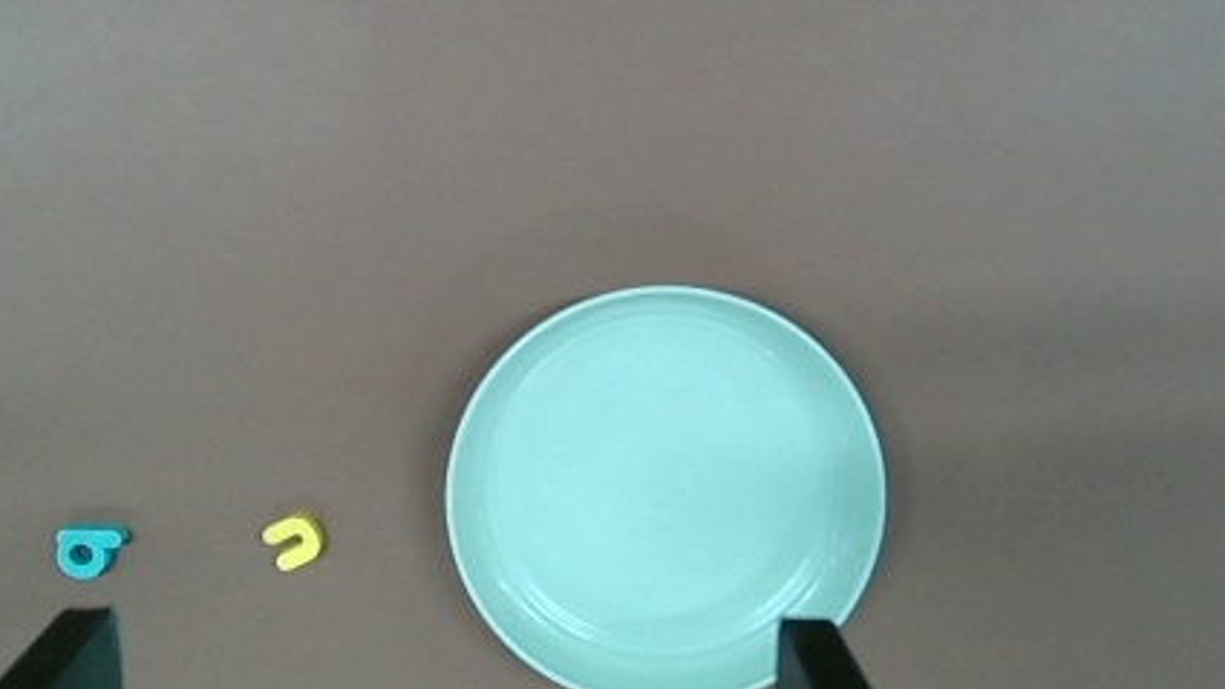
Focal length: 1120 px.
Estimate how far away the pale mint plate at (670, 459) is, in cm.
50.7
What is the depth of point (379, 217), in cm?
51.9
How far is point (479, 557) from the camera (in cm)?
51.6
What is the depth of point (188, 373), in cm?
53.0
